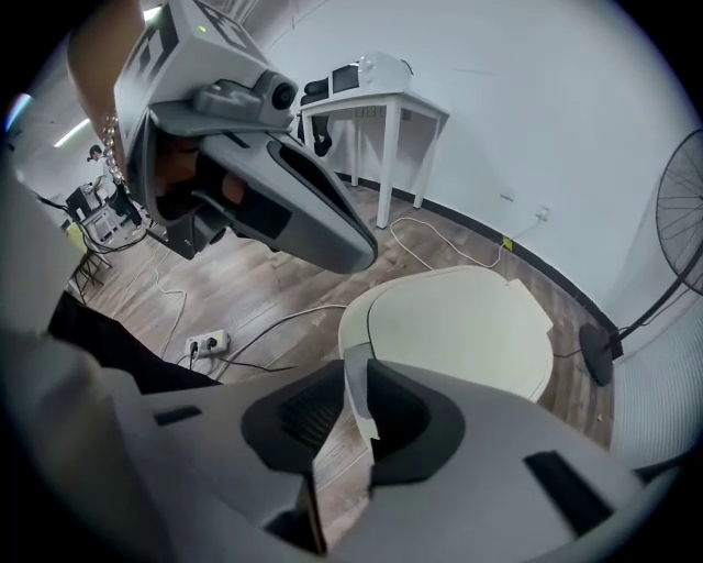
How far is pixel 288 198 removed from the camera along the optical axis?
0.07 m

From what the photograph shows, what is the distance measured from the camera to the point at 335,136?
4.903 feet

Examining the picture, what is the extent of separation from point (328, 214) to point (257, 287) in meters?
0.81

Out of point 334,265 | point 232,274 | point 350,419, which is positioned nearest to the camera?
point 334,265

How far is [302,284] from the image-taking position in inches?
29.72

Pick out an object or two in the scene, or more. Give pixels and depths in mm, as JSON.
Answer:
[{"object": "power strip", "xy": [207, 343], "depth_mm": 487}, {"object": "white desk", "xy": [389, 152], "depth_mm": 742}]

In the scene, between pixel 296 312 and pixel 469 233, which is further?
pixel 469 233

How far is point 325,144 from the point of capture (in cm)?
146.4

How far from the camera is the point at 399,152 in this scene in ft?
3.92

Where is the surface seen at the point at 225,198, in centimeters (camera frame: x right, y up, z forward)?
(-5.9, 3.8, 6.2)

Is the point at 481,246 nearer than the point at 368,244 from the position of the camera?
No

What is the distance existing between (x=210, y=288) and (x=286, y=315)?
51.1 cm

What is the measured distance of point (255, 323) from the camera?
0.61 m

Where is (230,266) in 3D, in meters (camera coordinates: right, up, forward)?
(-0.718, 0.075, 0.842)

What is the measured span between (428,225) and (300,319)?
1060 mm

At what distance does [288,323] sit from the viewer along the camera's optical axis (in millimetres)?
621

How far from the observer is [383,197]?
941mm

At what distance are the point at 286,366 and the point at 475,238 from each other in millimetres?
1388
